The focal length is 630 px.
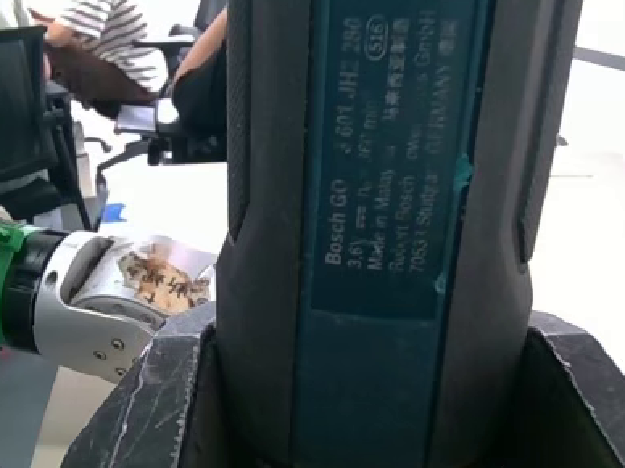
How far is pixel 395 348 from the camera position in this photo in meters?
0.064

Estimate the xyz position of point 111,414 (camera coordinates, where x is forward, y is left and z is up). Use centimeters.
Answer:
(6.4, 2.0, -1.8)

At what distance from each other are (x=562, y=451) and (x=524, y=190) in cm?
2.7

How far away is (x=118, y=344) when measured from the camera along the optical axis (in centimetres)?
25.1

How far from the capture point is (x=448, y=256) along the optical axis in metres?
0.061

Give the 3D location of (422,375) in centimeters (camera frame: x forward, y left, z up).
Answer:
(6.5, -1.1, -1.5)

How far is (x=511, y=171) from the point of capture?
0.199 feet

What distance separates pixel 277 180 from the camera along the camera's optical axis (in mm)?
61

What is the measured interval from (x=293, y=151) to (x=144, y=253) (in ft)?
0.678

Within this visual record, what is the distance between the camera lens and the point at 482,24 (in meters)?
0.057

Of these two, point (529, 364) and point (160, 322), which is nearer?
point (529, 364)

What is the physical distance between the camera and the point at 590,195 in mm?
593

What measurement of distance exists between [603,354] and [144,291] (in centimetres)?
20.3

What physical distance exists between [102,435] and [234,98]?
0.036 m

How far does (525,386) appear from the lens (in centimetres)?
7.4

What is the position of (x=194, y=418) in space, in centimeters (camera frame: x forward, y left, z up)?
(6.3, 1.2, -1.8)

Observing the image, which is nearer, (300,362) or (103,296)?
(300,362)

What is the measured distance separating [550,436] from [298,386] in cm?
2.8

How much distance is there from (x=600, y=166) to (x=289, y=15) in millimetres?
691

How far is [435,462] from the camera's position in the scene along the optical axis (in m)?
0.070

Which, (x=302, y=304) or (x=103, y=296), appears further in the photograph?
(x=103, y=296)
